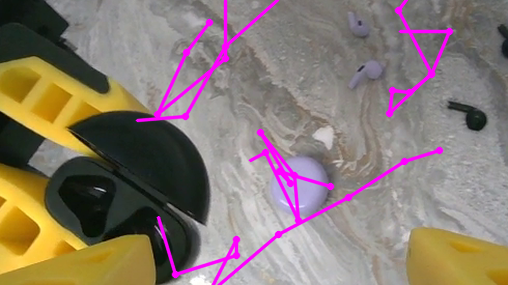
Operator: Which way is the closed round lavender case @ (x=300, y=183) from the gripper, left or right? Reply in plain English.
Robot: My answer: right.
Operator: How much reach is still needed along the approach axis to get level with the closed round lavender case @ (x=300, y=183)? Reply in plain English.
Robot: Around 0.199 m to go.
